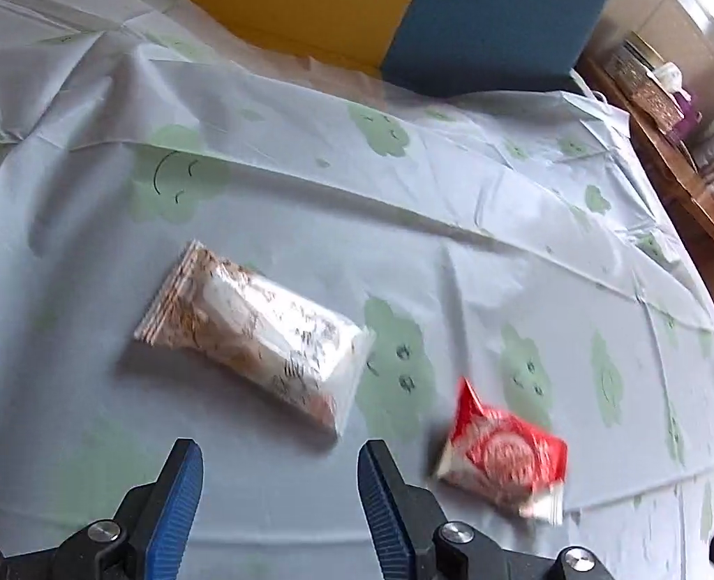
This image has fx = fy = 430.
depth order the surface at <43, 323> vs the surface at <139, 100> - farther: surface at <139, 100>
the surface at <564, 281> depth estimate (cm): 29.6
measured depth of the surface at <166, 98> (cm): 20.7
